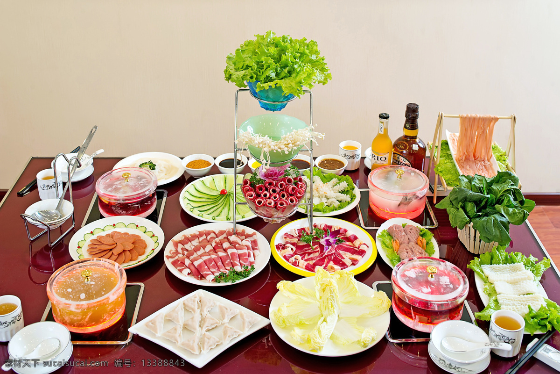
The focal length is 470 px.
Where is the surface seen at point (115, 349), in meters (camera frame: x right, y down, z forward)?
(-0.61, 0.60, 1.74)

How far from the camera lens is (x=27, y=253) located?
7.38ft

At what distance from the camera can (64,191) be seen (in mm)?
2334

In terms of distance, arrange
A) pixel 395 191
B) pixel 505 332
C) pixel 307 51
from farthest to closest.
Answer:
pixel 395 191, pixel 307 51, pixel 505 332

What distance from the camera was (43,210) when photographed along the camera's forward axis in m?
2.38

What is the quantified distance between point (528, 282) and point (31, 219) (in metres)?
2.24

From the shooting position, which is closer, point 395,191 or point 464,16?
point 395,191

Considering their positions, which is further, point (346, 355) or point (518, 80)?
point (518, 80)

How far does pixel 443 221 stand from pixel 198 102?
263 centimetres

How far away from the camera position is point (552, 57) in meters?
4.18

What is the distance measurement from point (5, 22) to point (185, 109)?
1.65 metres

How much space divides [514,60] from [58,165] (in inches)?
151

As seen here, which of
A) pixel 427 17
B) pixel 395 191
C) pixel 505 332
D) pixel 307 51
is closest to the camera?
pixel 505 332

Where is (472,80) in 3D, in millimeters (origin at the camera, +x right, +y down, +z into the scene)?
(1758, -971, 4254)

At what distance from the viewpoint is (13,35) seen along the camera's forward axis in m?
4.02

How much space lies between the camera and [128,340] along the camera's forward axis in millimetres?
1769

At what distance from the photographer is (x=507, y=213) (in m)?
2.08

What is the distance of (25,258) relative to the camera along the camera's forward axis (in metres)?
2.21

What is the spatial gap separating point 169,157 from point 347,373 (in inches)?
76.8

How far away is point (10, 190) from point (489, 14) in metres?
3.91

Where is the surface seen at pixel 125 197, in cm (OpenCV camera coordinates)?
(-82, 5, 248)

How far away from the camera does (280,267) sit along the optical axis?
2170mm
